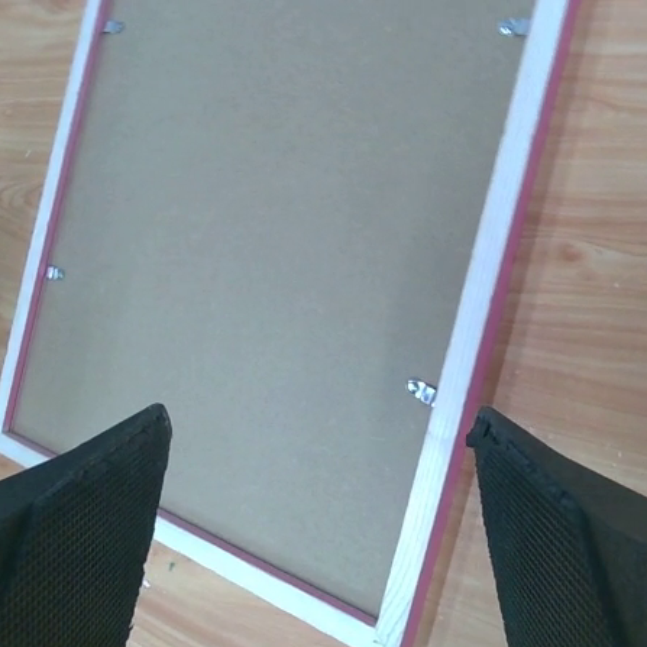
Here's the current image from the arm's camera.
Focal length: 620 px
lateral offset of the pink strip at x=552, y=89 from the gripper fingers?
right 101 mm

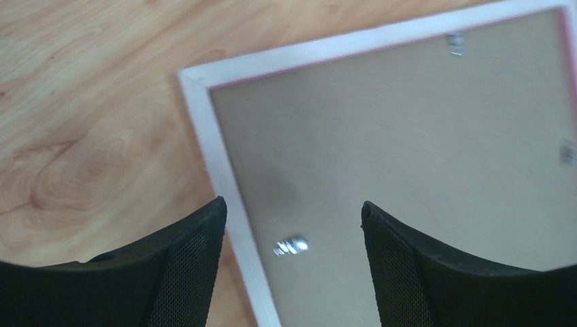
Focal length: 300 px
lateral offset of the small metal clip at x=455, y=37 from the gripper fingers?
right 127 mm

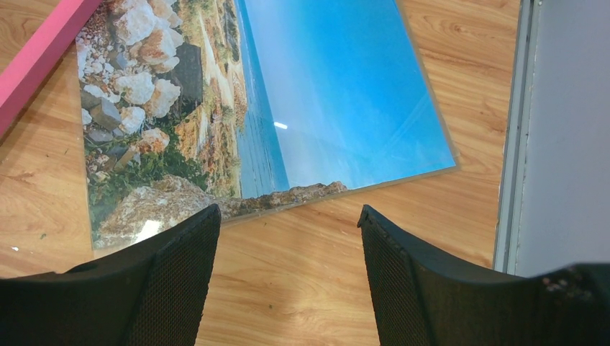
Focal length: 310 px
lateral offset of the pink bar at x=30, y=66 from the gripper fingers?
left 276 mm

